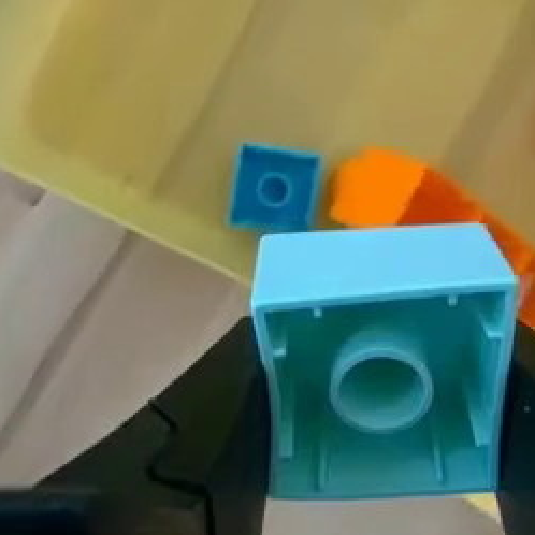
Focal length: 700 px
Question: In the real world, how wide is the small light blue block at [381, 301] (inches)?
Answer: I'd estimate 1.2in.

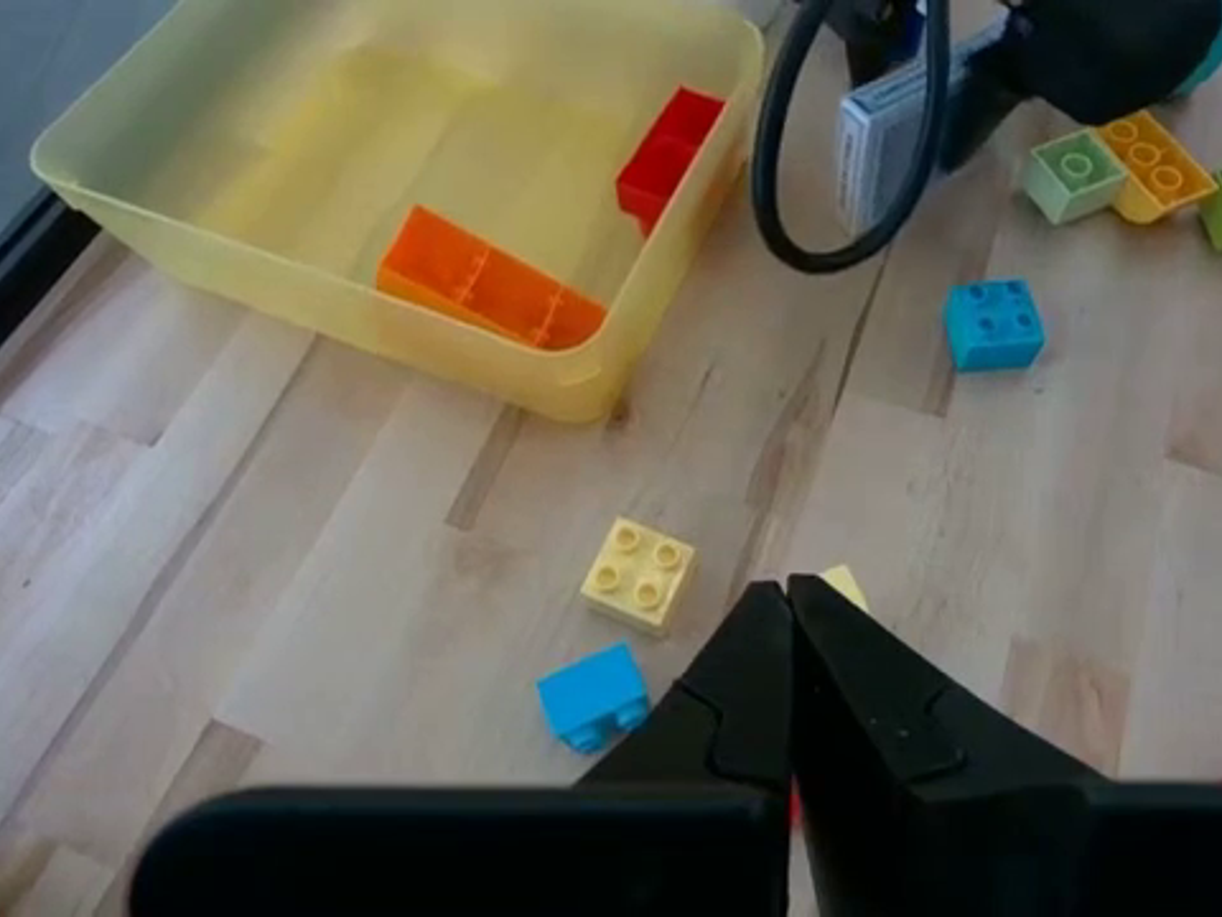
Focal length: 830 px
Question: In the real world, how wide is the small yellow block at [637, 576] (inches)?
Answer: I'd estimate 1.3in.

